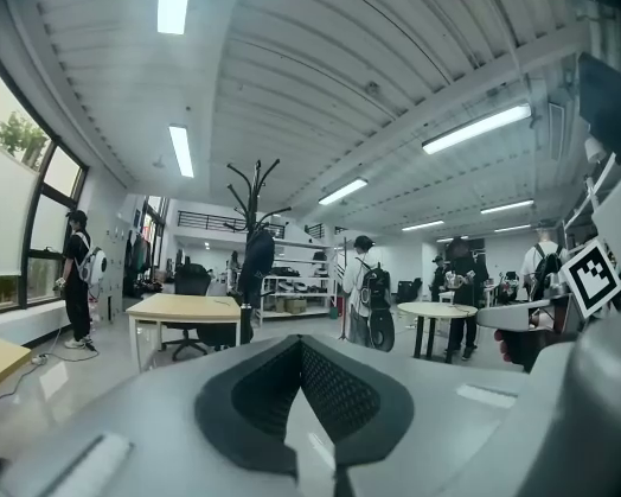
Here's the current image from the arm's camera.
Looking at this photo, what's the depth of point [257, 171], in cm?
The depth is 90 cm.

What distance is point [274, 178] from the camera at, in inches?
It's 126 in away.

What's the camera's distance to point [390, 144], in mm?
It's about 1939 mm away.

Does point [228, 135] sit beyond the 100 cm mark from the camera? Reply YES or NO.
YES.

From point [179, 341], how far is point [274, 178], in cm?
Straight line: 304 cm.

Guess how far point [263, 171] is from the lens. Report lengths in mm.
About 2952 mm.

